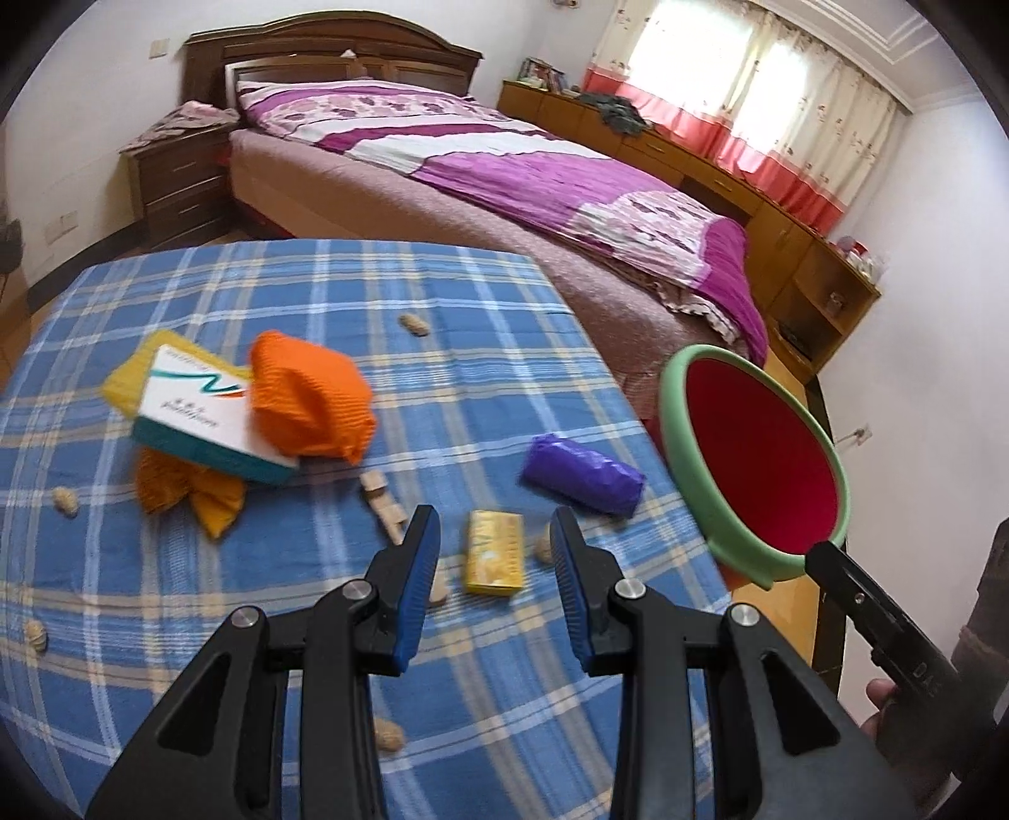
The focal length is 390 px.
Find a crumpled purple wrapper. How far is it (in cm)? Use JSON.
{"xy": [583, 474], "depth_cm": 22.0}
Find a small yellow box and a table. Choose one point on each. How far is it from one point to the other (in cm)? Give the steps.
Small yellow box: pixel (495, 554), depth ≈ 17.9 cm
Table: pixel (504, 315), depth ≈ 34.1 cm
Gap in the image plane ≈ 15.8 cm
Depth gap = 34.1 - 17.9 = 16.2 cm
Total distance = √(gap in the image plane² + depth gap²) = √(15.8² + 16.2²) = 22.6 cm
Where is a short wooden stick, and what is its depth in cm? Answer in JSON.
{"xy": [383, 504], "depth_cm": 19.1}
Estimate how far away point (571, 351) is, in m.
0.333
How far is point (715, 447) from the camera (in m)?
0.435
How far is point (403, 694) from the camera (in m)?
0.137
